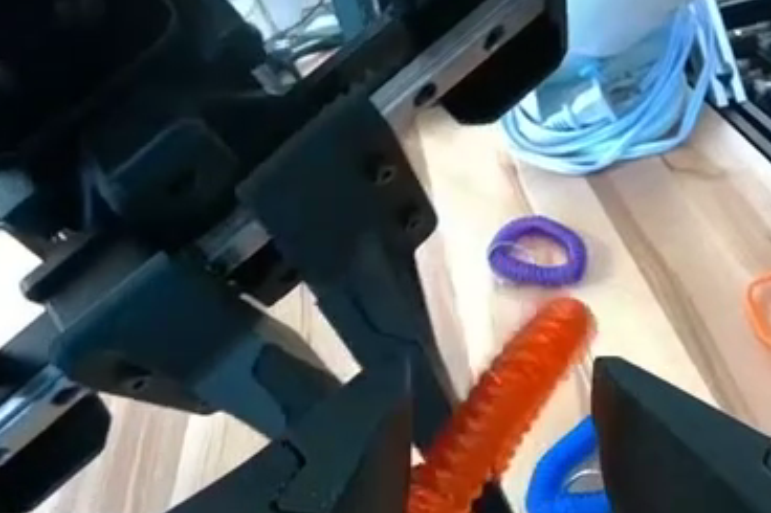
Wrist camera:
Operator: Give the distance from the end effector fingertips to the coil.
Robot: about 0.3 in
